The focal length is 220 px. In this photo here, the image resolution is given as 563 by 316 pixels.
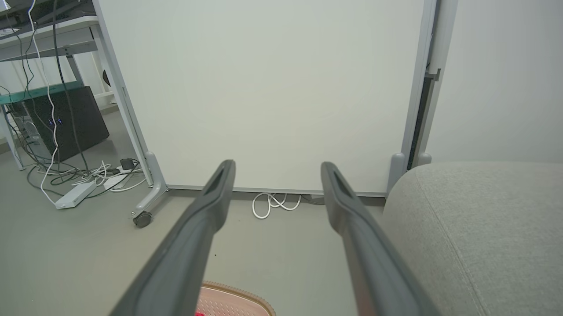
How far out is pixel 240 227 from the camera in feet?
2.649

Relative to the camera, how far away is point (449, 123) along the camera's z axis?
638mm

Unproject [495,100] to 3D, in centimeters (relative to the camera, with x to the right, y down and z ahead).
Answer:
(61.2, -16.2, 58.1)

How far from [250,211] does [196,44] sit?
63.1cm

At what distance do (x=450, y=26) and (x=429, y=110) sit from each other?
0.225m

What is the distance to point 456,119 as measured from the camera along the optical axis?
62.9 cm

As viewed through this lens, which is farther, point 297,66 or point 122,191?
point 122,191

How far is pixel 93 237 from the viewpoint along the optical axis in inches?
32.25

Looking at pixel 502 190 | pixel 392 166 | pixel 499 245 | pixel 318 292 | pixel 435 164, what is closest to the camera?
pixel 499 245

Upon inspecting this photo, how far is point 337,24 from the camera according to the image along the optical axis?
1.885ft

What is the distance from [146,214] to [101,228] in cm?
21.0

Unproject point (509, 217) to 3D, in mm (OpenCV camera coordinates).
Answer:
(308, 81, 272)

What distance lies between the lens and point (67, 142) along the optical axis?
1.559 metres

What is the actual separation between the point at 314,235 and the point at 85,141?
6.701 ft

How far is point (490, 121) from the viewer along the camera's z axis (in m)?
0.609

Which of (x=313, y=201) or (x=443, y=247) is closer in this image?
(x=443, y=247)

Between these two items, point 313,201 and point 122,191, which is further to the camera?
point 122,191

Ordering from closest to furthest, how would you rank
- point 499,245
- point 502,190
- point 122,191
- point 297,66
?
point 499,245 → point 502,190 → point 297,66 → point 122,191

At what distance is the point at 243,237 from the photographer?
0.759 meters

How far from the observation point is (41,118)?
1341 mm

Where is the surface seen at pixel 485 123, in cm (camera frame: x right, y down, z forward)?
(61.3, -10.1, 61.5)

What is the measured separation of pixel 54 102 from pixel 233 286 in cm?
182.1

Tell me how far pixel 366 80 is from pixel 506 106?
1.330 ft
